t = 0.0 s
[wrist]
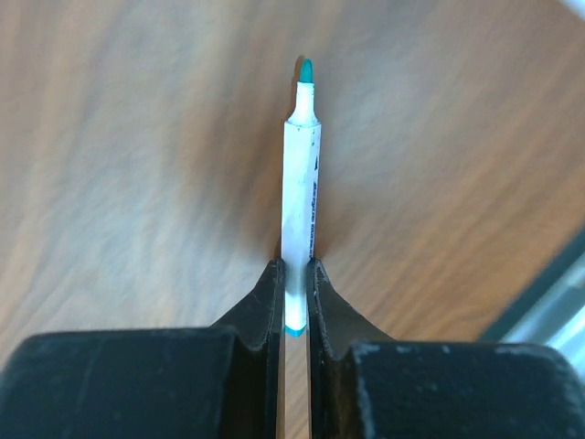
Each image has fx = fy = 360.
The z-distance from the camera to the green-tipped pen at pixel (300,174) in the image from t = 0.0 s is 0.13 metres.
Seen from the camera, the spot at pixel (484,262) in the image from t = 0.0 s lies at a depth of 0.16 metres.
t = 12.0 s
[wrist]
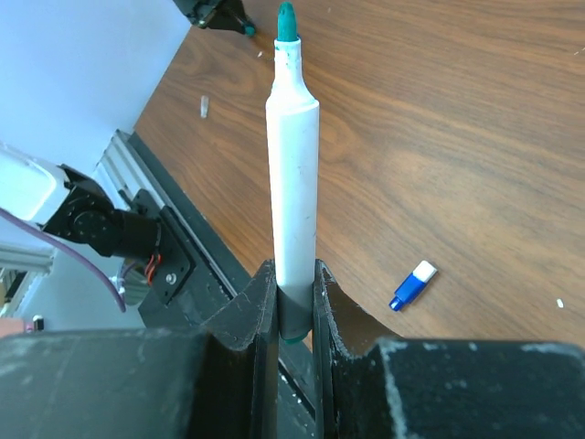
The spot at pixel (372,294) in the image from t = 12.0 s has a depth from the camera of 0.31 metres.
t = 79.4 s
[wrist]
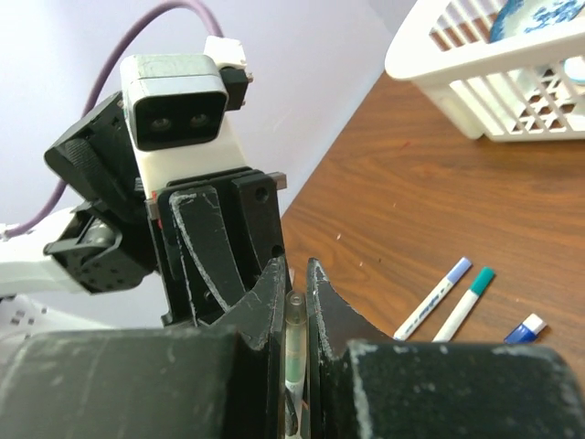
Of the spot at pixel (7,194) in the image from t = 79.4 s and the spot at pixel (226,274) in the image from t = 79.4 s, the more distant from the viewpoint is the spot at pixel (7,194) in the image from t = 79.4 s.
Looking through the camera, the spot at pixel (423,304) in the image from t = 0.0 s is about 0.17 metres away.
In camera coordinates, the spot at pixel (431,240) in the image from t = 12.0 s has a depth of 0.29 metres.
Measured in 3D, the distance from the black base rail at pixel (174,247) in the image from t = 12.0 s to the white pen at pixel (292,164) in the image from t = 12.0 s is 0.42 metres.
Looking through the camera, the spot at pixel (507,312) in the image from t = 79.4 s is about 0.34 metres away.
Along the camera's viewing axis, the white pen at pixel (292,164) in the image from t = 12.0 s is 0.09 metres out.
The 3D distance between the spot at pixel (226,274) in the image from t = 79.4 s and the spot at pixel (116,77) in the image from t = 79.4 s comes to 0.60 metres.
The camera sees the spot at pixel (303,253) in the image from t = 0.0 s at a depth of 0.14 metres.
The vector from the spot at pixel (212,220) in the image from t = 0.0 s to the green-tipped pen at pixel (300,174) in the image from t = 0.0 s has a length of 0.04 metres.
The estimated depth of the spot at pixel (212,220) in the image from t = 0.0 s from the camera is 0.14 metres.
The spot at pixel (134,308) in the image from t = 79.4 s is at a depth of 0.74 metres.
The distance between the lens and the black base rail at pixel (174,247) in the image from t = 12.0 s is 0.47 metres.
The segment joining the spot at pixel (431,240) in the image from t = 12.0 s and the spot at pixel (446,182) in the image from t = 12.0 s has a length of 0.05 metres.
